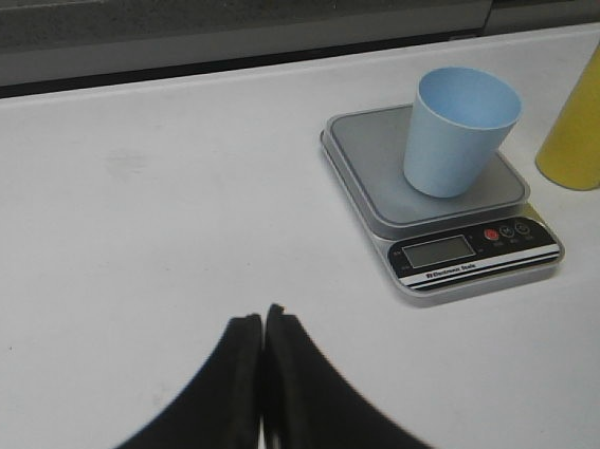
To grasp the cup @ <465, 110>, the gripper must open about 6.8 centimetres.
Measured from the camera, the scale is 42.3 centimetres away.
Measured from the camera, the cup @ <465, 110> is 42.1 centimetres away.
